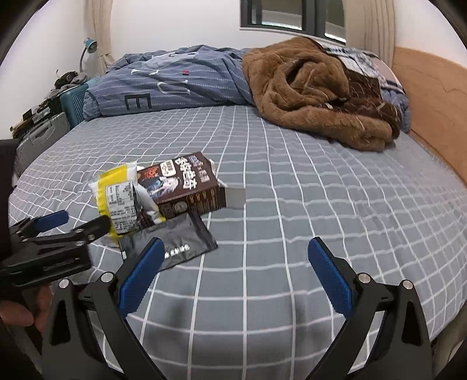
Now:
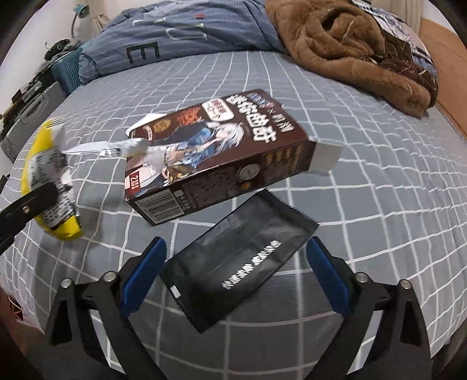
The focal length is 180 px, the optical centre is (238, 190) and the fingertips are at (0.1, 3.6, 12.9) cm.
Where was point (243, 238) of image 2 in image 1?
[169, 237]
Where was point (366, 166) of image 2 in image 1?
[284, 203]
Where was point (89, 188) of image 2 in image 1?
[88, 210]
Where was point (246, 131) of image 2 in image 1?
[179, 182]
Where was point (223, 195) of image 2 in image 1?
[167, 220]
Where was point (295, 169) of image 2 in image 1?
[215, 205]
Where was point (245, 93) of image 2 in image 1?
[187, 156]
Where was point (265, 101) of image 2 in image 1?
[198, 161]
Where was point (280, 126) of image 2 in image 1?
[202, 178]
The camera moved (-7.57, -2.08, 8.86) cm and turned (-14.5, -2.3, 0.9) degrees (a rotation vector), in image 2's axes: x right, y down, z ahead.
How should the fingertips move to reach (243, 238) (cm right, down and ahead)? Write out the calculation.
Match in image 1: (169, 237)
Lens distortion: too large to triangulate
Depth ≈ 13.2 cm
Right of the camera = (x − centre x) × depth / focal length = (243 − 238) × 13.2 / 180 = 0.4 cm
Down from the camera = (y − centre y) × depth / focal length = (238 − 190) × 13.2 / 180 = 3.5 cm
From the fingertips = (right, down, depth) − fingertips = (0.4, 3.5, 13.2) − (0.1, 3.6, 12.9) = (0.3, -0.1, 0.3) cm
Between the fingers? yes
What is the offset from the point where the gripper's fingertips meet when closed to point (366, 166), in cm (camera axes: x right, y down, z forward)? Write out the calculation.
Match in image 1: (284, 203)
Lens distortion: too large to triangulate
Depth ≈ 17.7 cm
Right of the camera ≈ 15.6 cm
Down from the camera ≈ -2.9 cm
From the fingertips = (right, down, depth) − fingertips = (15.6, -2.9, 17.7) − (0.1, 3.6, 12.9) = (15.5, -6.5, 4.8) cm
Between the fingers? no
